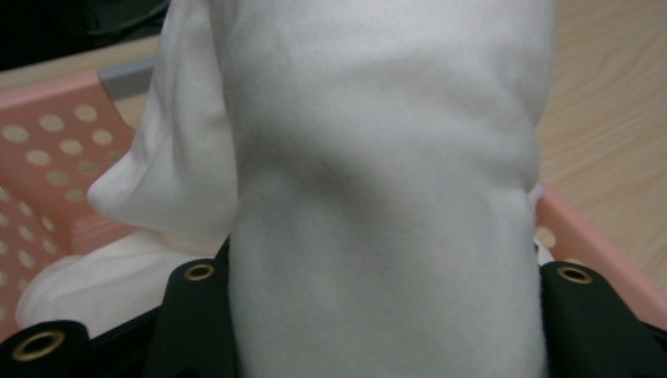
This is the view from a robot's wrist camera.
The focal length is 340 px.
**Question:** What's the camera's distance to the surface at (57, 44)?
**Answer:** About 46.5 inches.

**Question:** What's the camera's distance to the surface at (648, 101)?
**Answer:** About 11.5 inches.

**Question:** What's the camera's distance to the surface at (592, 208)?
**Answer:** About 8.9 inches.

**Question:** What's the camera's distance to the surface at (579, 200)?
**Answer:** About 9.0 inches.

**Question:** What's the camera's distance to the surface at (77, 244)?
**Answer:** About 7.8 inches.

